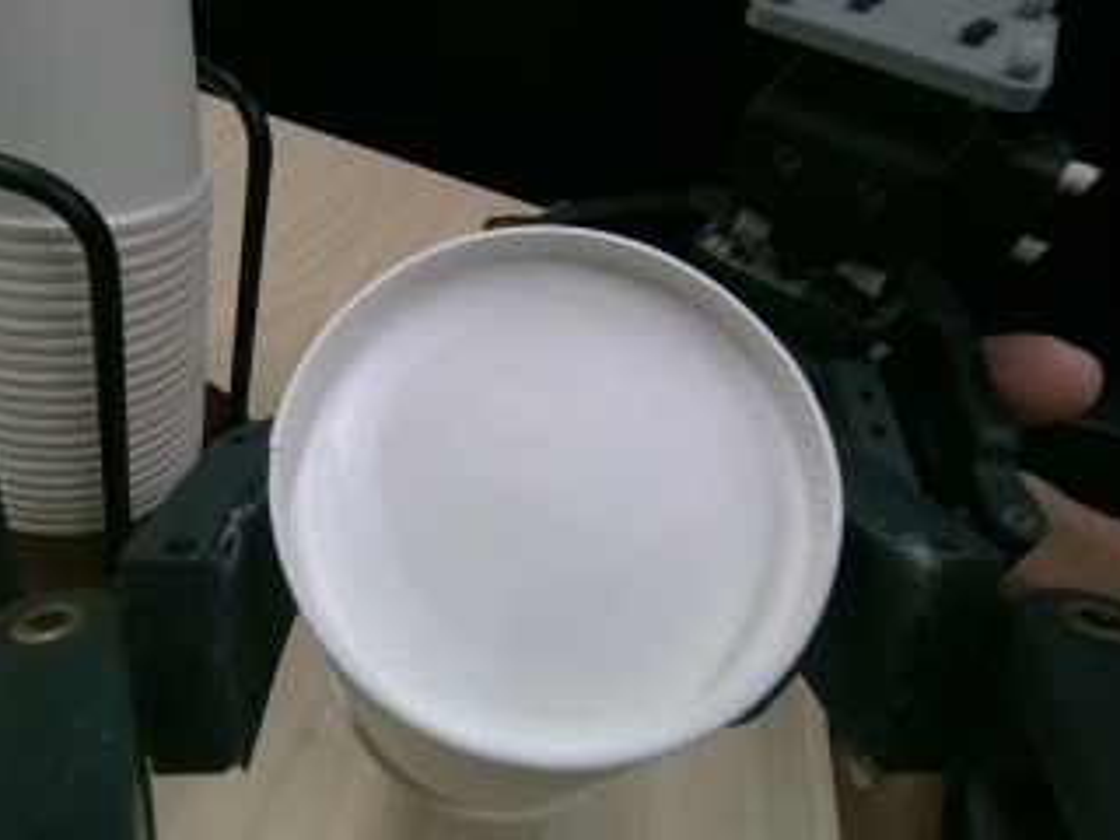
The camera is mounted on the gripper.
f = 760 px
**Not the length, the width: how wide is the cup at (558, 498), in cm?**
Probably around 5.5 cm.

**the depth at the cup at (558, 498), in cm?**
Estimated at 7.7 cm.

